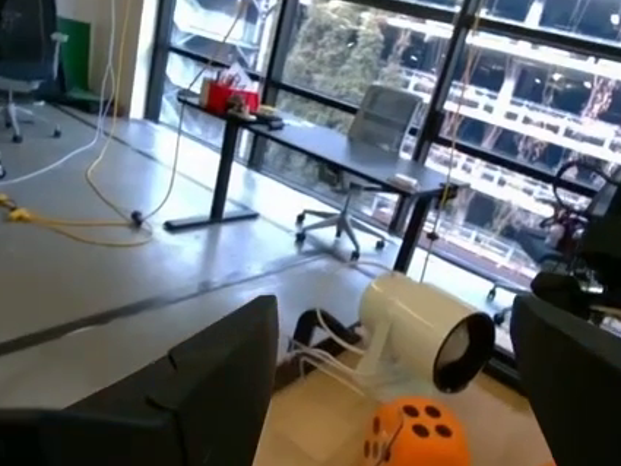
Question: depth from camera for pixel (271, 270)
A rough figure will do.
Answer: 2.7 m

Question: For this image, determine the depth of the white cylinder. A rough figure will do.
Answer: 0.5 m

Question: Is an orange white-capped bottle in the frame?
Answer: No

